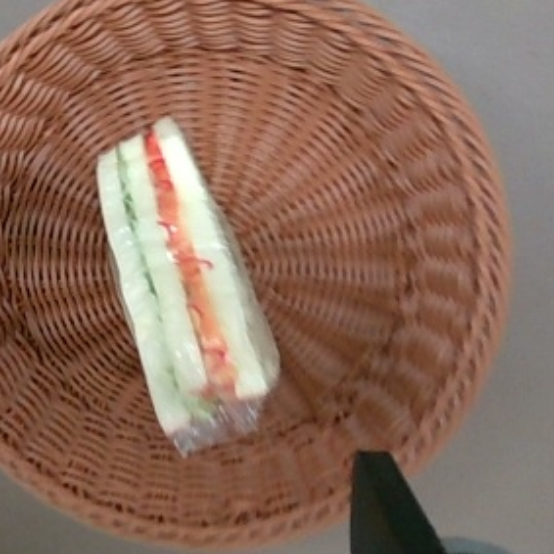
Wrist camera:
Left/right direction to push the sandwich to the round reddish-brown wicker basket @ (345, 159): right.
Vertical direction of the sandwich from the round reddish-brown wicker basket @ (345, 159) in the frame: down
